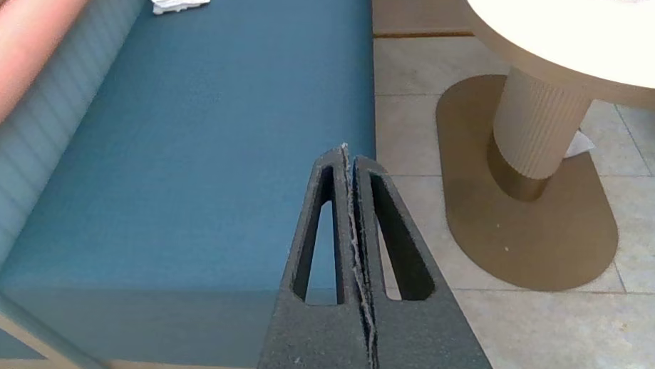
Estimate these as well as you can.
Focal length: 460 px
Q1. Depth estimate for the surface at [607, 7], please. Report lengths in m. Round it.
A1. 0.44 metres

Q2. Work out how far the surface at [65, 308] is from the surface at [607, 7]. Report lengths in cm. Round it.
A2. 80 centimetres

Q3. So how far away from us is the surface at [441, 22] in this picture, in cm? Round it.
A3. 162 centimetres

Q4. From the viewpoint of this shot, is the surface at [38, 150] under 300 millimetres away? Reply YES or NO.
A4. NO

